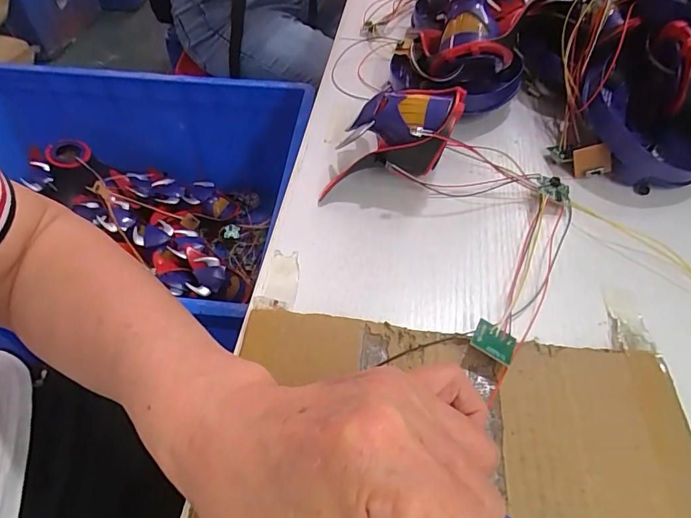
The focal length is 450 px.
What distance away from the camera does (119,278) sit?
241 millimetres

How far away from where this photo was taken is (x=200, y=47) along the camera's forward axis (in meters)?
0.833

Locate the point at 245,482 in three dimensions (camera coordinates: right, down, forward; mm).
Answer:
(-31, 70, 140)

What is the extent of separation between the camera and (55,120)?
2.483 feet

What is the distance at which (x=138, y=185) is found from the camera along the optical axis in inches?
30.27

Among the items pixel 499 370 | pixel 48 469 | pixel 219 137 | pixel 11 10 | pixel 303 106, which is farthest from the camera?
pixel 11 10

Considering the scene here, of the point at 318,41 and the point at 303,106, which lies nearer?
the point at 303,106

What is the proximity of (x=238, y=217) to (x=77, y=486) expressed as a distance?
0.515 metres

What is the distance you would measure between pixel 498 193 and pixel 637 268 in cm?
10.0

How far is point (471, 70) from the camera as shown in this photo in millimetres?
364

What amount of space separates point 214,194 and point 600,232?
618 mm

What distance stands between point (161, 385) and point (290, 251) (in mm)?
131

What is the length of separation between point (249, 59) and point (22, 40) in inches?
55.71

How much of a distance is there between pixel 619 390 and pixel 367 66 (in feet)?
1.161

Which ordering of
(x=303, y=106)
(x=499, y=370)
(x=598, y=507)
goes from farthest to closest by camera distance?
(x=303, y=106) → (x=499, y=370) → (x=598, y=507)

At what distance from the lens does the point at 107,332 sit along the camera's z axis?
0.693 ft

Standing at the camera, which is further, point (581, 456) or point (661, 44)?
point (661, 44)

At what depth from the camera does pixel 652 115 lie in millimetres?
357

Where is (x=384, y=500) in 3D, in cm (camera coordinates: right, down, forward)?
(1.1, 6.7, 12.6)

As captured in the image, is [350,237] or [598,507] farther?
[350,237]

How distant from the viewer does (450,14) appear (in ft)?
1.198

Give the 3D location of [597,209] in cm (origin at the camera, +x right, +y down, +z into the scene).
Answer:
(17.7, -3.5, 31.7)

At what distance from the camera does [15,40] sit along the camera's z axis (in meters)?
1.652
